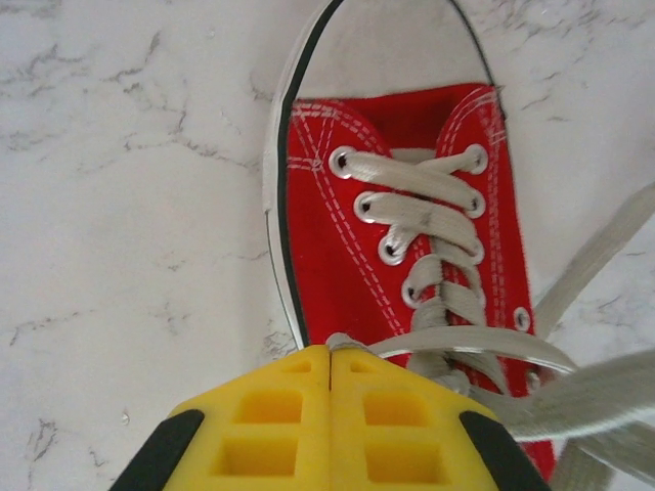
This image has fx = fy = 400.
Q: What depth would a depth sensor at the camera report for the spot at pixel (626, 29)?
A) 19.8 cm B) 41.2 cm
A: A)
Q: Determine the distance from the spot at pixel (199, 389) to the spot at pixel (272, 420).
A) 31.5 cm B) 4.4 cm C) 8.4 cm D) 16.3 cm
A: C)
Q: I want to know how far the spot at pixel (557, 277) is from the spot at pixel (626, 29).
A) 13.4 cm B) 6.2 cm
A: A)
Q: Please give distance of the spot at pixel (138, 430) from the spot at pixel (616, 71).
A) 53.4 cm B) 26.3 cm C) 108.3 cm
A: B)
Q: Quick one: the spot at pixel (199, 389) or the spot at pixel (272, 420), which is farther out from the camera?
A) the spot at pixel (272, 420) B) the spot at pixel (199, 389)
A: B)
